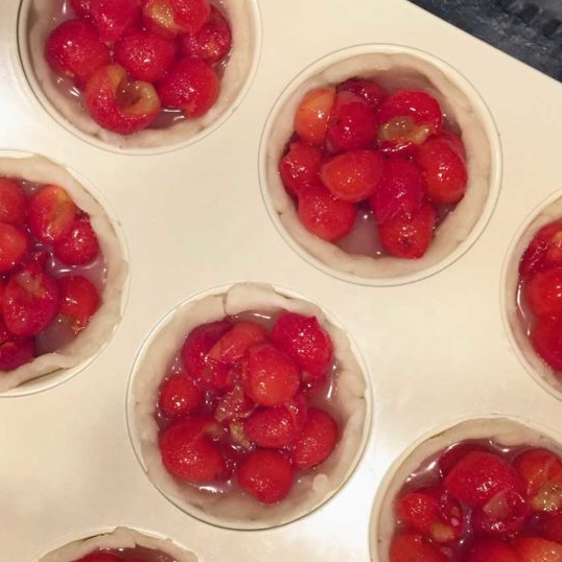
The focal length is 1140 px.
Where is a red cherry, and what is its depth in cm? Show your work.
Pixel: (482, 477)
Endpoints: (444, 482), (517, 475)
Size in pixels = sqrt((517 - 444)^2 + (482 - 475)^2) = 73 px
Real size ≈ 2.1 cm
Depth = focal length * real size / size in pixels = 1140 * 2.1 / 73 = 32.8 cm
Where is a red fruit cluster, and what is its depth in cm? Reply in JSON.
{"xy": [491, 534], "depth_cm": 33.8}
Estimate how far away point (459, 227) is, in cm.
34.1
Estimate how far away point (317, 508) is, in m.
0.334
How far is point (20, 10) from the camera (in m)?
0.341
